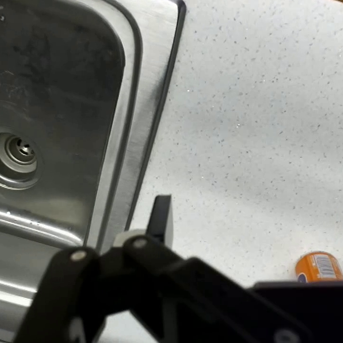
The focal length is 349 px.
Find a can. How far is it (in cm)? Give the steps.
Location: (319, 267)
Opposite edges: (294, 268), (338, 265)
Size in pixels = sqrt((338 - 294)**2 + (268 - 265)**2) = 44 px
Physical size ~ 5.7 cm
Distance from the camera = focal length * physical size / size in pixels = 349 * 5.7 / 44 = 45.2 cm
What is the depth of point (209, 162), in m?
0.422
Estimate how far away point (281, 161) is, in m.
0.415
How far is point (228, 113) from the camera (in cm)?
39.3
